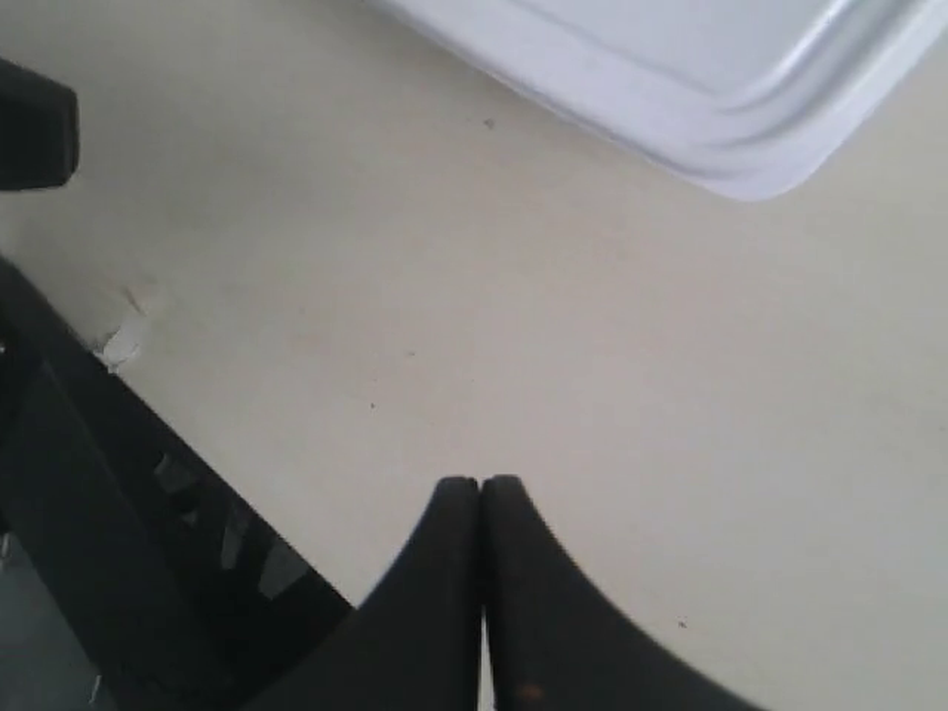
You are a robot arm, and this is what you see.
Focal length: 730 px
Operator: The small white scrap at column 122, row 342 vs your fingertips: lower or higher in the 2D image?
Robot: higher
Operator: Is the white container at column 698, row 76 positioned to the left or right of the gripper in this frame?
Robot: right
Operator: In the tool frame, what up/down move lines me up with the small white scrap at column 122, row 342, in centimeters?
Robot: down by 6.9 cm
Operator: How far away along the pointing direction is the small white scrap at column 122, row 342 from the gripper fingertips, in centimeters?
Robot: 26.1 cm
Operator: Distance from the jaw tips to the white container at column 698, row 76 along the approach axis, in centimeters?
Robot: 6.8 cm
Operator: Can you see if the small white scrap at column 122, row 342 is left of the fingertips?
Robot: yes
